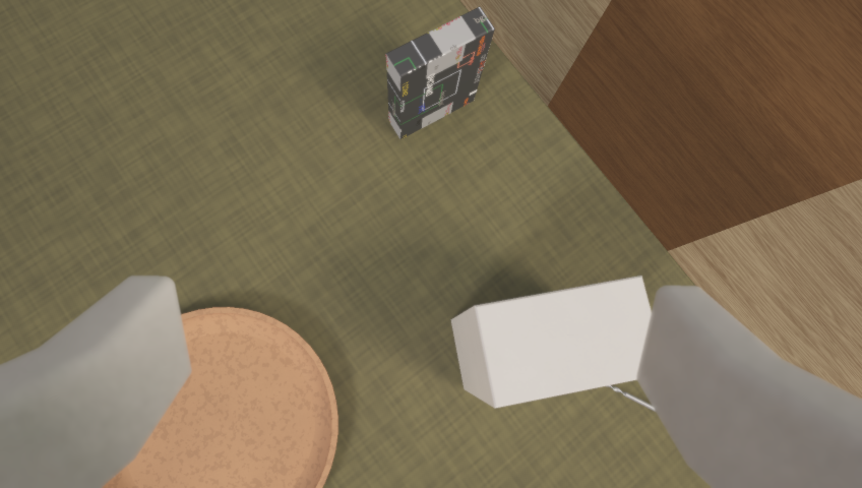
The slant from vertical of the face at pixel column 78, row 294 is 90°.
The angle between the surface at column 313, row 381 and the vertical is 64°.
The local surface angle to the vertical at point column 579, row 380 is 90°.
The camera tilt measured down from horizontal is 78°.
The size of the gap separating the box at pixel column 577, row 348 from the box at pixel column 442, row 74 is 13.3 centimeters.
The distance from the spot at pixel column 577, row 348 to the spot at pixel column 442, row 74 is 17.9 centimeters.
